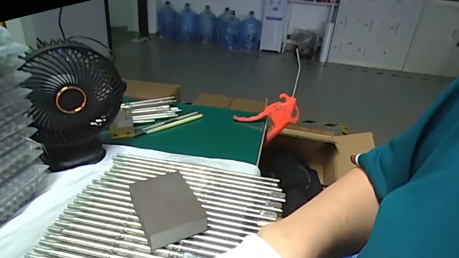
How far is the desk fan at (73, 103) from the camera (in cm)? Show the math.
Edge pixels: (72, 36), (72, 168)
True size ≈ 20.2 cm
Apparent size = 168 - 36 = 132 px
Focal length ≈ 320 px
Depth = focal length · true size / apparent size = 320 · 20.2 / 132 = 49.0 cm
